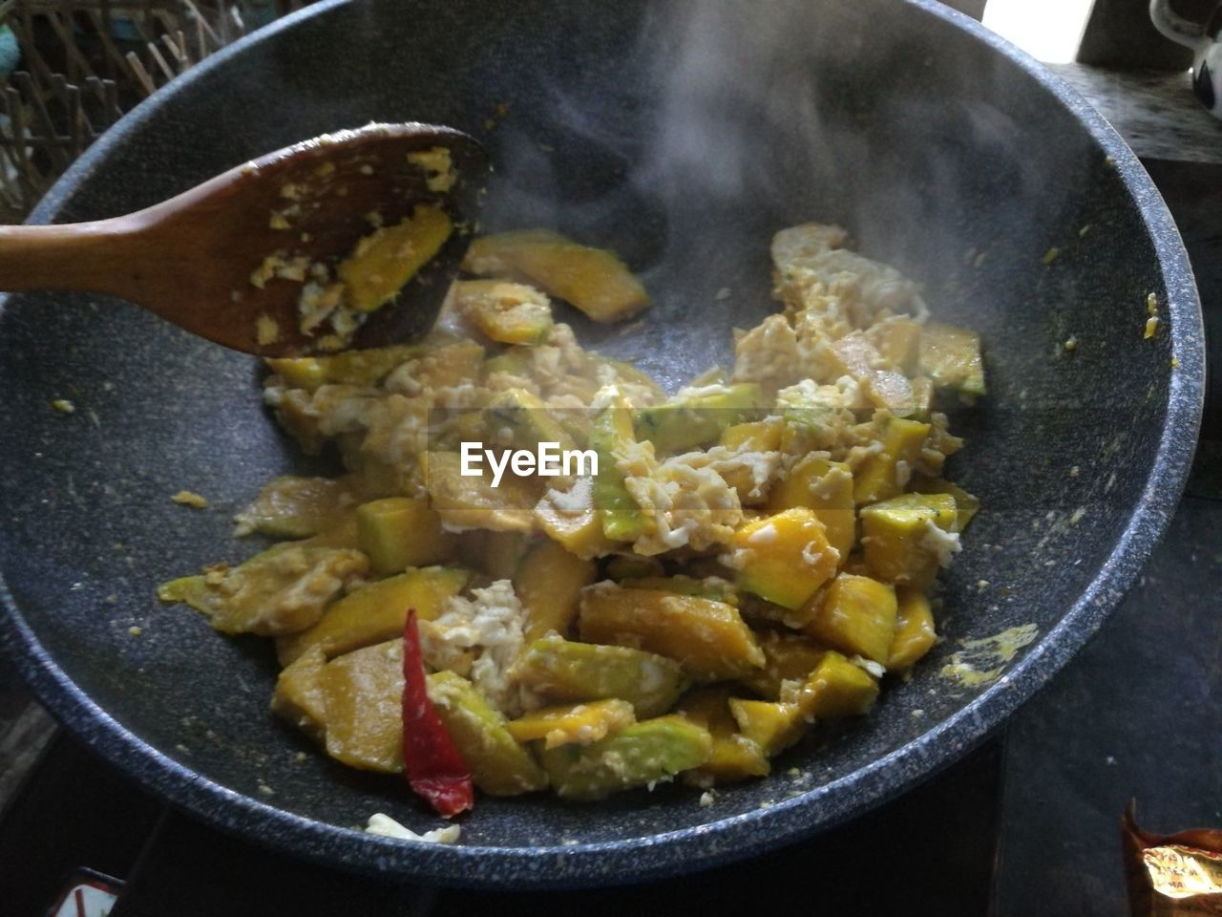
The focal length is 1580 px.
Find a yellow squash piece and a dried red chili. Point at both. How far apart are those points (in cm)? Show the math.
Yellow squash piece: at (270, 589), depth ≈ 45.1 cm
Dried red chili: at (431, 737), depth ≈ 40.5 cm
Difference in the image plane ≈ 6.1 cm
Depth difference = 45.1 - 40.5 = 4.6 cm
Distance = sqrt(difference in the image plane^2 + depth difference^2) = sqrt(6.1^2 + 4.6^2) = 7.6 cm
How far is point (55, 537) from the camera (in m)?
0.427
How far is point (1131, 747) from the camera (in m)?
0.476
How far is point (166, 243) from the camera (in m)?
0.423
